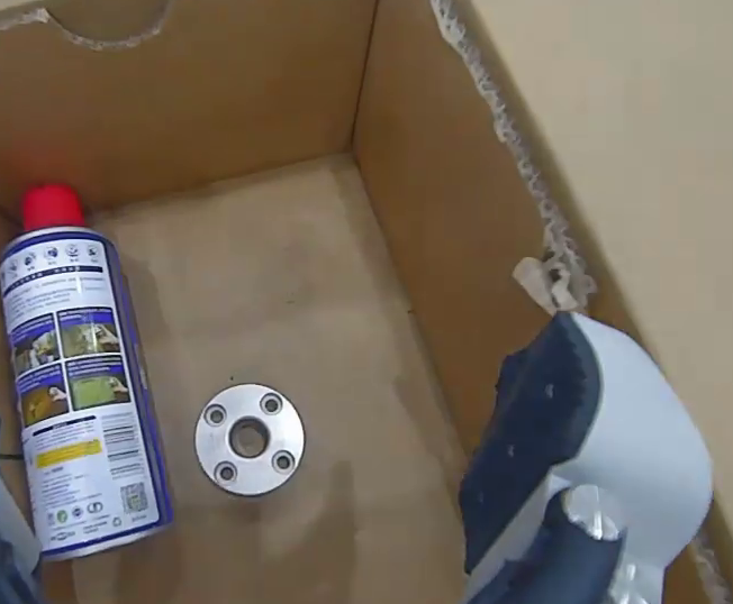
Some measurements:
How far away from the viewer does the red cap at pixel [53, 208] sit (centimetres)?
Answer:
Around 26.1 cm
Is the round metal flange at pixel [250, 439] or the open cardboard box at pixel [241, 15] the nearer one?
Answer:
The open cardboard box
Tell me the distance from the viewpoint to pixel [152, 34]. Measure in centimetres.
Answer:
Around 20.3 cm
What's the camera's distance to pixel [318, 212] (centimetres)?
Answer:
Around 32.7 cm
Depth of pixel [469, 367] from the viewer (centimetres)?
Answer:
Around 26.0 cm
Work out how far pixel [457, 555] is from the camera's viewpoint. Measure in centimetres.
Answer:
Around 28.3 cm
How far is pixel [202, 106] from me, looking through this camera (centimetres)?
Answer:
Around 25.3 cm
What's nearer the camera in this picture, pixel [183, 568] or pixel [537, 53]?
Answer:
Pixel [537, 53]
